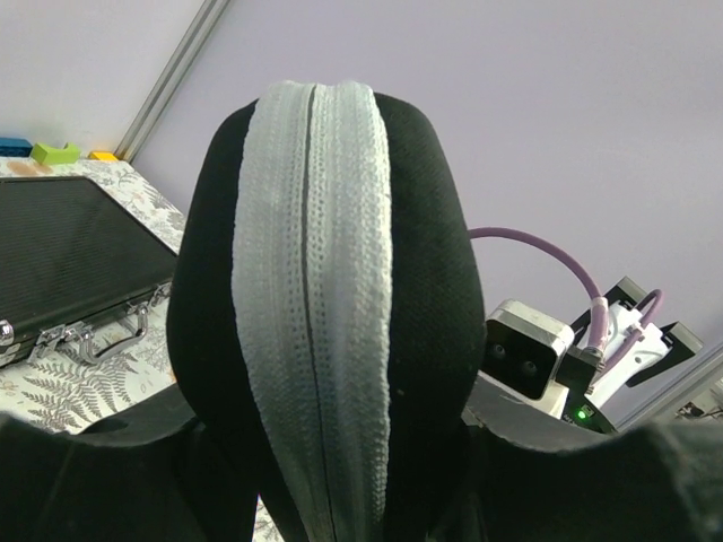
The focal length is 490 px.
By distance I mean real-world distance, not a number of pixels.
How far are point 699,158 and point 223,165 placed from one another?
86.6 centimetres

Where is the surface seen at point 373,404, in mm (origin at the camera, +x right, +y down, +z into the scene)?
(2, 20, 71)

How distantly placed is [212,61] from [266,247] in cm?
93.1

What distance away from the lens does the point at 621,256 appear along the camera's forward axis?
0.798 metres

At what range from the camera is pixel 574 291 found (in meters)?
0.824

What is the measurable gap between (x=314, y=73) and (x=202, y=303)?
0.852 metres

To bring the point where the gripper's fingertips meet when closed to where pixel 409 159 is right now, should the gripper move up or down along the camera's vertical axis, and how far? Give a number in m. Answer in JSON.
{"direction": "up", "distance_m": 0.039}

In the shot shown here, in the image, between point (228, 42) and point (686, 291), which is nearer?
point (686, 291)

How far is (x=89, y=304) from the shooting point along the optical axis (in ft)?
1.604

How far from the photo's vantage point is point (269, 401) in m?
0.075

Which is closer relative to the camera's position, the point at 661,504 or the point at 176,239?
the point at 661,504

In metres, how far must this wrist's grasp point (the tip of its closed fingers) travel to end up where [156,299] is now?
0.545

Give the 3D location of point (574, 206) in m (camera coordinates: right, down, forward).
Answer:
(0.345, -0.105, 0.799)

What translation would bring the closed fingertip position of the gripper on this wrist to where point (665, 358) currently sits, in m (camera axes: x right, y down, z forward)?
(0.305, 0.066, 0.332)

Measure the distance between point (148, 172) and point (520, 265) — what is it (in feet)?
2.399

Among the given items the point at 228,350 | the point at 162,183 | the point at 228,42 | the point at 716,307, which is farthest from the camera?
the point at 162,183

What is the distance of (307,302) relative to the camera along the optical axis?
0.074 metres

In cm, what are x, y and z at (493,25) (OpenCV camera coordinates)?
(20.7, -38.9, 77.4)

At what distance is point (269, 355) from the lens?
0.074 meters

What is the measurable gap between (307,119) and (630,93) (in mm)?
822

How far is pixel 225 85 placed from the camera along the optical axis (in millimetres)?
889

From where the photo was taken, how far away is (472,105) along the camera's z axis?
2.640 feet

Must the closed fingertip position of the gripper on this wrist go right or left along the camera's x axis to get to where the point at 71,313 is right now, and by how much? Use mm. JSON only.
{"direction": "left", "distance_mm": 280}

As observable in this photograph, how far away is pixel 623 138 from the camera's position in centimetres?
76.3

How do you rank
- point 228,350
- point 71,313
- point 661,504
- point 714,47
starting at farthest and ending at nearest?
point 714,47 → point 71,313 → point 228,350 → point 661,504

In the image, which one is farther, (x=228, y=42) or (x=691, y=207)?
(x=228, y=42)

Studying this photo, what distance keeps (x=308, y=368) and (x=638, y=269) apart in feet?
2.805
